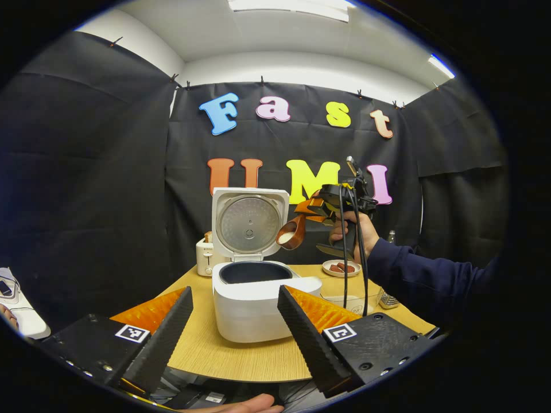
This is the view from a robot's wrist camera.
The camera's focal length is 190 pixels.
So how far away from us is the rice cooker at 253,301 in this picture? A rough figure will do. 26 cm from the camera.
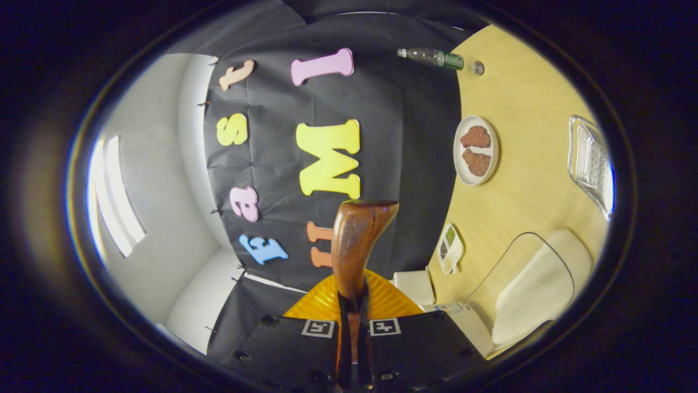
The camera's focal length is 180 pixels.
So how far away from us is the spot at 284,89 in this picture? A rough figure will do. 60 cm from the camera.
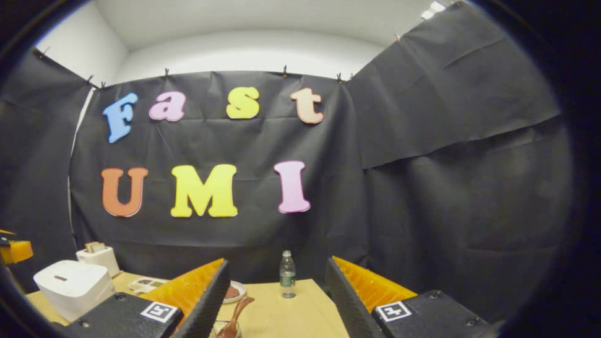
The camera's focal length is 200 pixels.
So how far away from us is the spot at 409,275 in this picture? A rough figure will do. 69 cm from the camera.
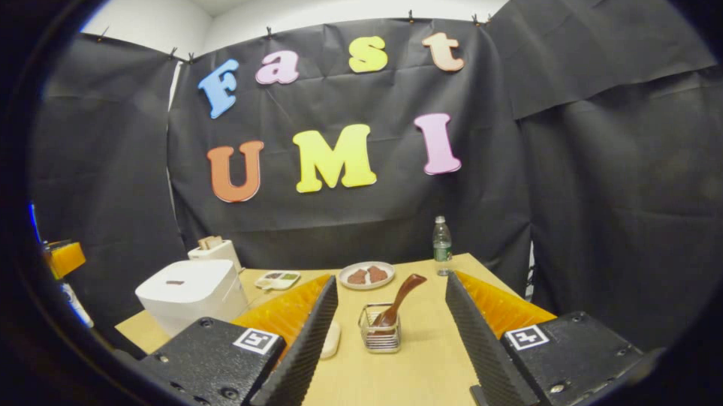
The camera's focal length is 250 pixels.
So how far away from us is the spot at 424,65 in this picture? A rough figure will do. 99 cm from the camera.
